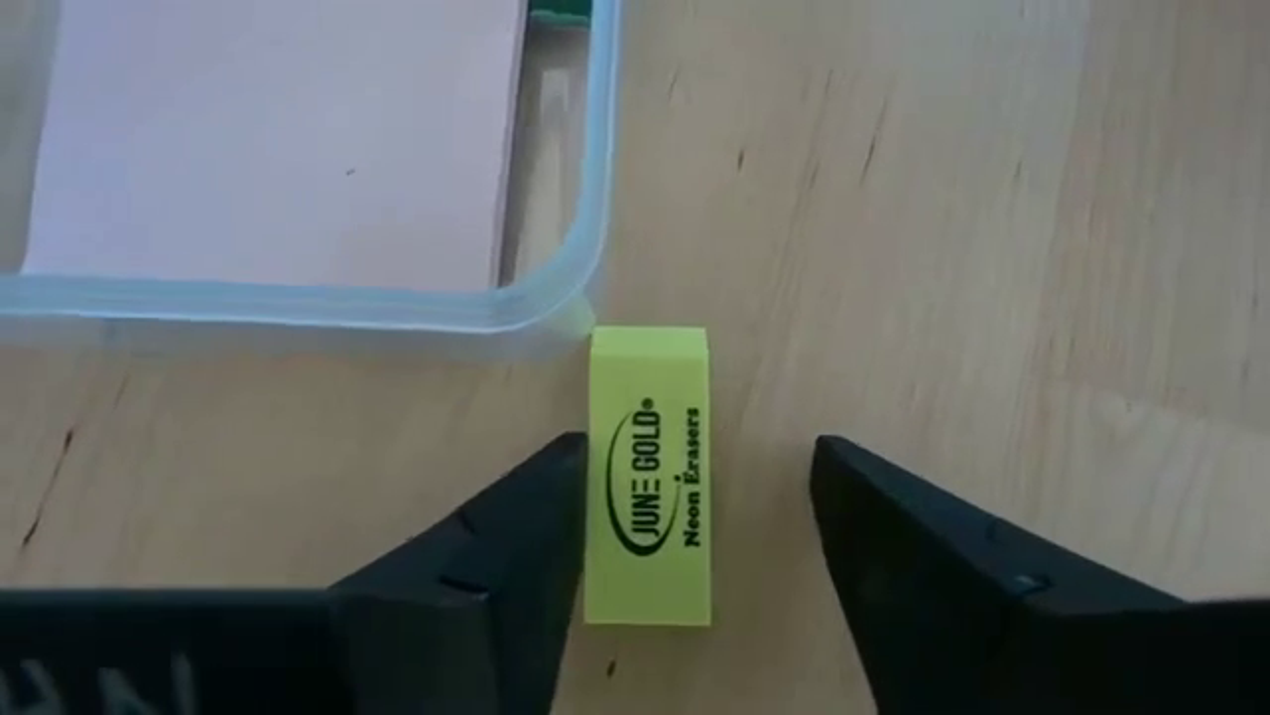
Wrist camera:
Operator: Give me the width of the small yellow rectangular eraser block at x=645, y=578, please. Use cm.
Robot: around 1.9 cm
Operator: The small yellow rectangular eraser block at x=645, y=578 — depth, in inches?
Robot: around 3.9 in
